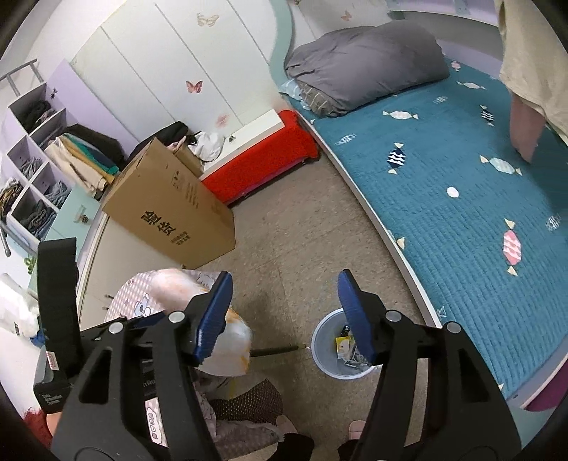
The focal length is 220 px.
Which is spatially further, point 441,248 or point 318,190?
point 318,190

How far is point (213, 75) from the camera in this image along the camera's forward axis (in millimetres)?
1220

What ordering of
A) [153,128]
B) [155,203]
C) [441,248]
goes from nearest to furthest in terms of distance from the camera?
[441,248] < [155,203] < [153,128]

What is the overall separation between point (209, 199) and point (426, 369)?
151.6 cm

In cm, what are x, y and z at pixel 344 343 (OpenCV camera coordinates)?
(23.0, 49.6, 74.8)

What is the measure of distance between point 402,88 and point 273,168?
974 mm

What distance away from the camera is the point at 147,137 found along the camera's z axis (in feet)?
4.50

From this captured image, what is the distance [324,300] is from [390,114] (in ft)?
2.98

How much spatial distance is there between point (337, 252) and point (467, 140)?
2.625 feet

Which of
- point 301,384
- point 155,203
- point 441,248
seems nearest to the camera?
point 441,248

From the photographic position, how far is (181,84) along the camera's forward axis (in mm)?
1194

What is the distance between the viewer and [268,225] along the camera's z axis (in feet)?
4.58

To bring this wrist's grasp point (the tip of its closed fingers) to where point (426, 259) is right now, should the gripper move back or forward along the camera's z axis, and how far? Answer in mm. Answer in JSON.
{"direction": "forward", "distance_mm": 333}

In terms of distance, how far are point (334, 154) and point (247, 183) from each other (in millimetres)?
794

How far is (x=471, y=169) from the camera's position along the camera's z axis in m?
0.50

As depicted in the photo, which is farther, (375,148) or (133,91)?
(133,91)

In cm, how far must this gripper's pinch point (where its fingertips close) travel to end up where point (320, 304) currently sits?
91.8

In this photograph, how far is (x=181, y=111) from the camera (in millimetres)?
1334

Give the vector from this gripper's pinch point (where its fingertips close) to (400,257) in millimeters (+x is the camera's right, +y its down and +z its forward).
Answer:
(310, 69, 403)

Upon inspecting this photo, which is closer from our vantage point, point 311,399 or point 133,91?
point 311,399

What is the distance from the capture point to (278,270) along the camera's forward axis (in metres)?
1.18

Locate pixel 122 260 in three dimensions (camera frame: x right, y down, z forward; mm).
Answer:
(-942, 240, 981)

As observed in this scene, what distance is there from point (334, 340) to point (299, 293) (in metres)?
0.33

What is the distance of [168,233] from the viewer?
3.943ft

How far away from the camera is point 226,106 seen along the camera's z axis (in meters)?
1.41

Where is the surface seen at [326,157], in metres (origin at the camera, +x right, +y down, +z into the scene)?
(0.282, -0.434, 1.502)

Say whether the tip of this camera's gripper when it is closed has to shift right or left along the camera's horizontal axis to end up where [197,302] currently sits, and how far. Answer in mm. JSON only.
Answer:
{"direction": "left", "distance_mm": 41}
